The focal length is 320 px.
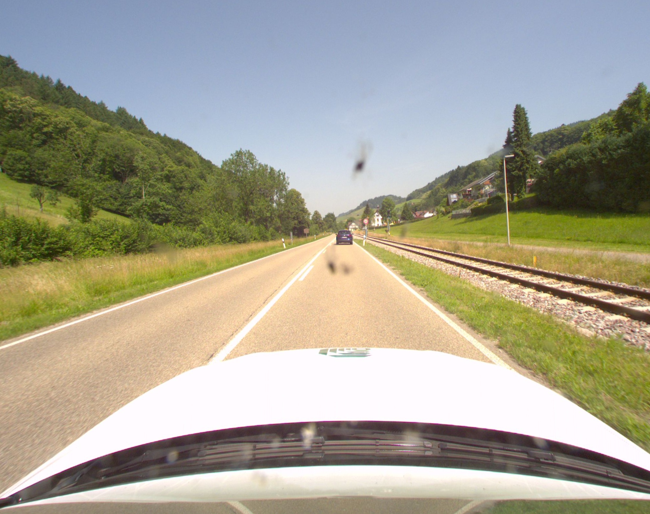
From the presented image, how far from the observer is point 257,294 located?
26.9ft

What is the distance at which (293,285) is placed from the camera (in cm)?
930

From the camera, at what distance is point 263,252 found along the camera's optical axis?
81.8 ft

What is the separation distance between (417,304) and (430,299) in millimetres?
647

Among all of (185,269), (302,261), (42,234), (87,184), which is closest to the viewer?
(185,269)

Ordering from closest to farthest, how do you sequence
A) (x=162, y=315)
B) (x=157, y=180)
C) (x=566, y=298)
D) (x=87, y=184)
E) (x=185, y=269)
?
(x=162, y=315)
(x=566, y=298)
(x=185, y=269)
(x=87, y=184)
(x=157, y=180)

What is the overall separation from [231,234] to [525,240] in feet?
120

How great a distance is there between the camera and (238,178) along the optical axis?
54.9 meters

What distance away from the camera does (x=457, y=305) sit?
619 cm

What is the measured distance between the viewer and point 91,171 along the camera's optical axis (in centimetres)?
4280

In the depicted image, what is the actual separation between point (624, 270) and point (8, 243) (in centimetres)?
3223

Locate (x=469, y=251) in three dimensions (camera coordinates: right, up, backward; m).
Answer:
(9.95, 0.42, -21.39)

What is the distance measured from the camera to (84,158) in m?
41.4

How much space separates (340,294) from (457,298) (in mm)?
2666

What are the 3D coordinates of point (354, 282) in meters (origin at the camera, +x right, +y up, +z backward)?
(0.88, -0.72, -9.48)

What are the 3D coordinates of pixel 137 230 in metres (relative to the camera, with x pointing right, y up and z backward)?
(-18.25, 2.63, -31.86)

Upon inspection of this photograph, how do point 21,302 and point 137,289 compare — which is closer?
point 21,302

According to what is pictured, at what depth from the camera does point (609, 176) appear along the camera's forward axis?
34.1 metres

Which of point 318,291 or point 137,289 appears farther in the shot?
point 137,289

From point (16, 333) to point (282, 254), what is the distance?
1877 cm

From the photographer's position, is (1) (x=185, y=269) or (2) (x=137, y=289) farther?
(1) (x=185, y=269)

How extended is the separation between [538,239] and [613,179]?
1453 cm

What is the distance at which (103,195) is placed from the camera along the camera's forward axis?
41397 millimetres
